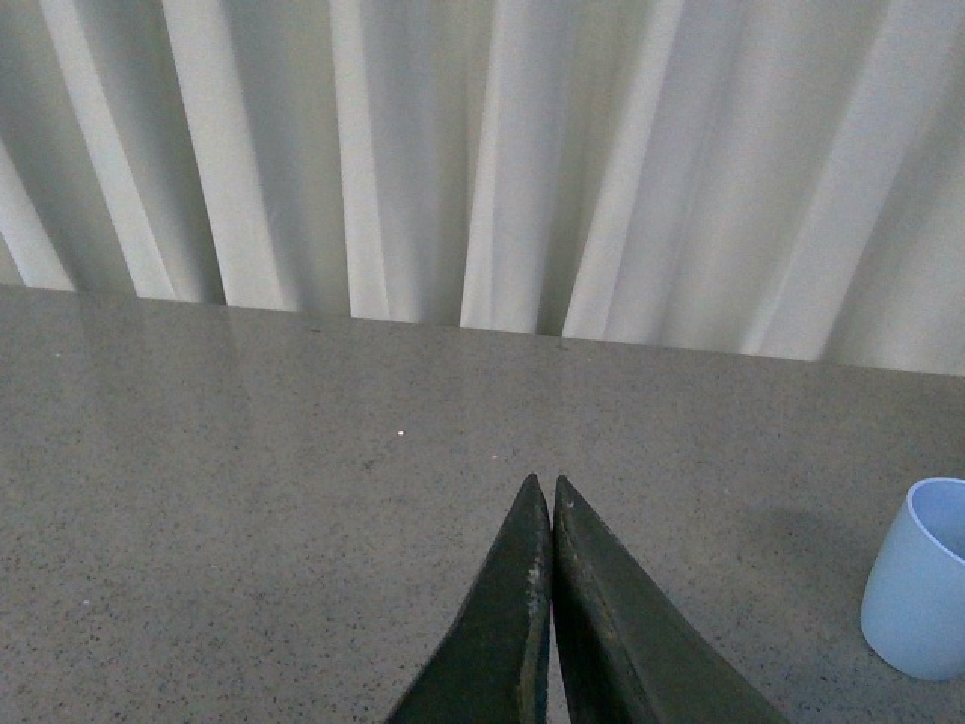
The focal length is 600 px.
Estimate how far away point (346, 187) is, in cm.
60.7
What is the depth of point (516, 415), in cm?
55.6
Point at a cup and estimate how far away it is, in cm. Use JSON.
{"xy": [925, 596], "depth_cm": 32.2}
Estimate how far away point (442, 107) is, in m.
0.576
